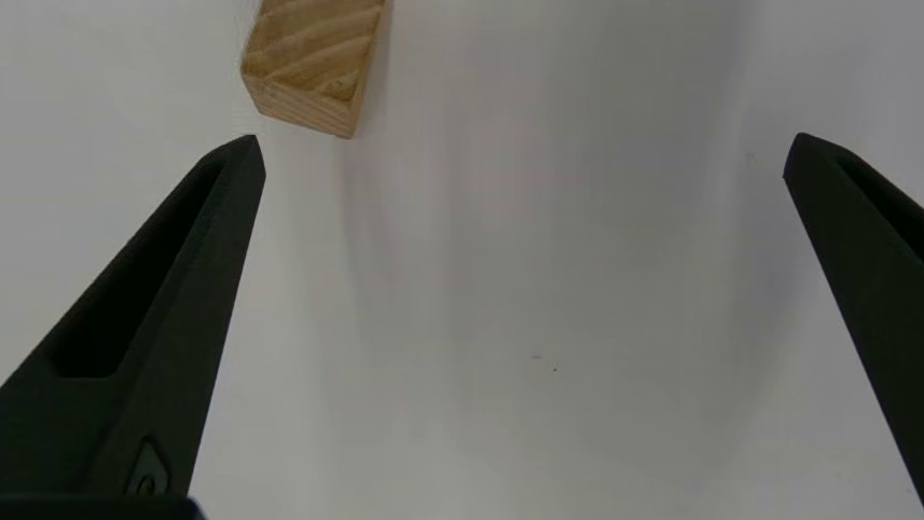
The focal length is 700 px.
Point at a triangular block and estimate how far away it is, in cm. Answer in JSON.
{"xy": [317, 37], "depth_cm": 15.5}
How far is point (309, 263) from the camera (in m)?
0.213
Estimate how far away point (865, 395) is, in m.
0.225
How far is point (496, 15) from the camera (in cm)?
16.6
